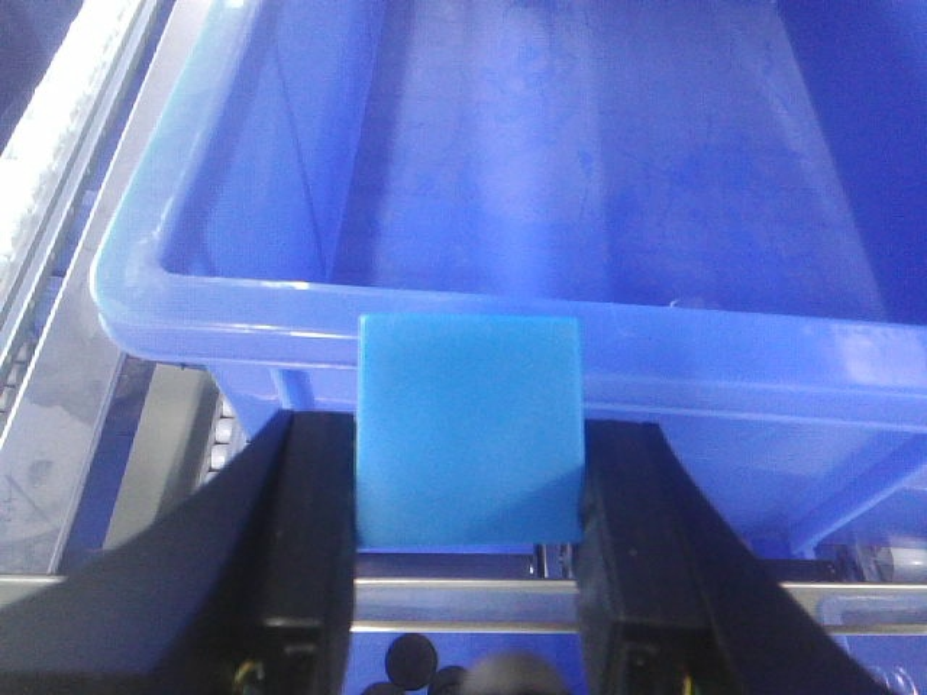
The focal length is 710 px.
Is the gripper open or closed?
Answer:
Closed on an object
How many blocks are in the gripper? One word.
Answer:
One
In the real world, how wide is the sky-blue block near x=470, y=427? In centimeters, please. Digits only.
Answer:
3.3
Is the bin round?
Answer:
No, the bin is rectangular with rounded corners.
For this image, determine the depth of the sky-blue block near x=470, y=427. In centimeters, please. Digits only.
Answer:
10.4
Quick one: depth of the large blue bin near x=609, y=348? In centimeters, please. Digits only.
Answer:
17.6
